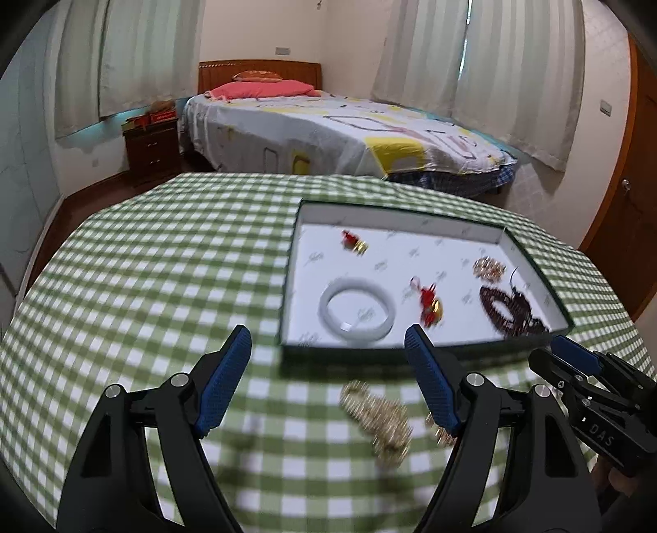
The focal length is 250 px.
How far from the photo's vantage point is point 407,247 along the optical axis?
311mm

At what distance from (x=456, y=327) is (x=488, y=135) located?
1.663 meters

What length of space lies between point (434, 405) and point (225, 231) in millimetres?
300

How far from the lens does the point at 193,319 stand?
7.82 inches

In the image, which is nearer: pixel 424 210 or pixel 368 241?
pixel 368 241

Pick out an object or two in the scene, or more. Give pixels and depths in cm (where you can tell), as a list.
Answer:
- white bangle (356,308)
- bed (329,131): 56.1 cm
- gold chain (378,418)
- green checked cloth (144,287): 21.5 cm
- dark bead bracelet (504,308)
- nightstand (152,148): 141.6 cm

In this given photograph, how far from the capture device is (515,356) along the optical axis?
0.194m

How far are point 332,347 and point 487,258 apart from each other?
0.875 feet

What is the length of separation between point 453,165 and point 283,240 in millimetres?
731

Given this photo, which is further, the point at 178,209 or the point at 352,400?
the point at 178,209

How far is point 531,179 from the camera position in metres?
1.197

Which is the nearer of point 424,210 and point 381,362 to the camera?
point 381,362

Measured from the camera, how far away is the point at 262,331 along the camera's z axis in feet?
0.660

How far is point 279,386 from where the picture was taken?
6.54 inches

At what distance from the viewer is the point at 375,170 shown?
520 millimetres

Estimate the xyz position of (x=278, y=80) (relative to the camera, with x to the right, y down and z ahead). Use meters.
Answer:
(-0.426, -1.547, 1.685)

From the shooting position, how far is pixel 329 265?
10.65 inches

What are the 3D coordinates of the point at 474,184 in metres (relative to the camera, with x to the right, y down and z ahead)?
(0.661, -0.365, 0.972)
